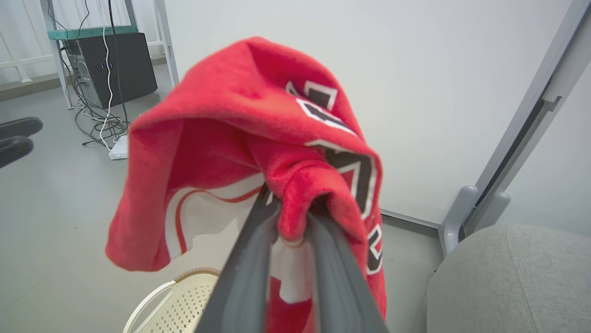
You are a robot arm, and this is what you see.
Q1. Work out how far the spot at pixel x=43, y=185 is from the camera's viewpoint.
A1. Looks like 89.1 cm.

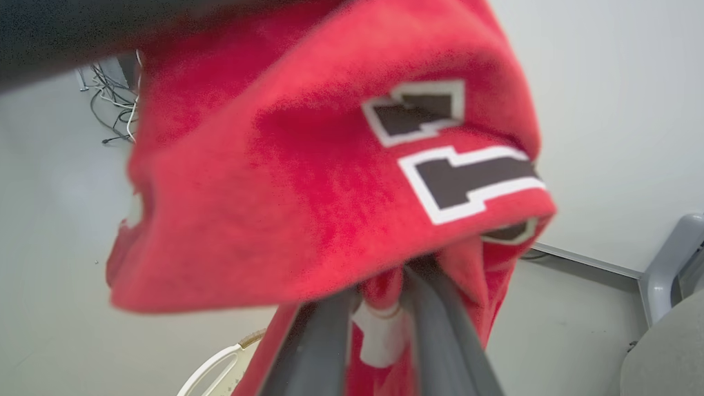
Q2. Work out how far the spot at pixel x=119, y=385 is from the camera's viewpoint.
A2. Looks like 59.8 cm.

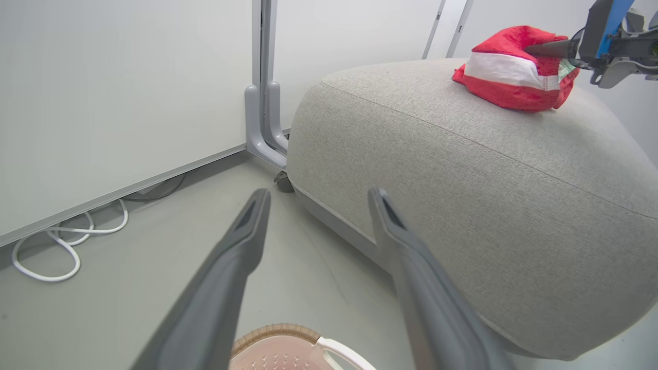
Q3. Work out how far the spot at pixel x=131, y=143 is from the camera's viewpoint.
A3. Looks like 48.7 cm.

